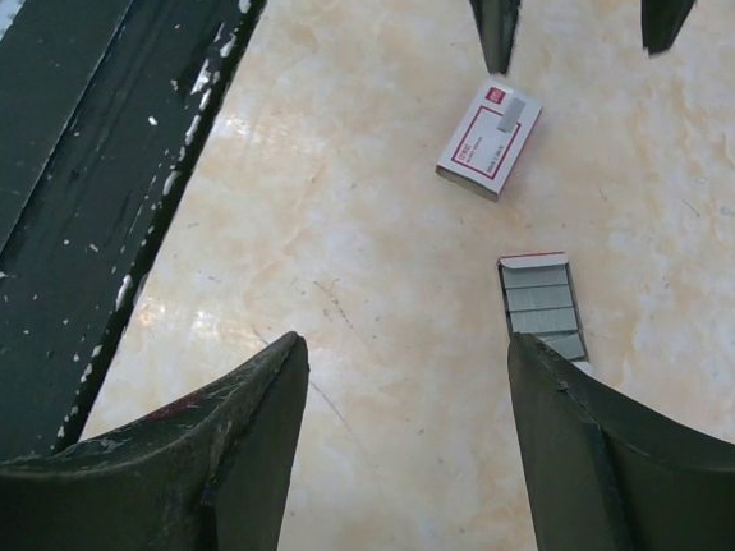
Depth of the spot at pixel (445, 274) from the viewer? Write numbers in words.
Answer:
thirty centimetres
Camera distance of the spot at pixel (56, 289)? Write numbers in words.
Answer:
twenty-nine centimetres
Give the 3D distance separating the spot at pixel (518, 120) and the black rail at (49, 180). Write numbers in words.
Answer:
twenty-six centimetres
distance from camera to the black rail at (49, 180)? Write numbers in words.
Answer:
thirty-one centimetres
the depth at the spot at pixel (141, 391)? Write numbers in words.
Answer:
twenty-eight centimetres
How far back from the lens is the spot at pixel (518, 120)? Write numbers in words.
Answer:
thirty-two centimetres
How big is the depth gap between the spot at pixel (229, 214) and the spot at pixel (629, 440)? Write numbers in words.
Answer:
twenty-three centimetres
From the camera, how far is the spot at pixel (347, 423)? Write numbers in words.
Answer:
twenty-eight centimetres
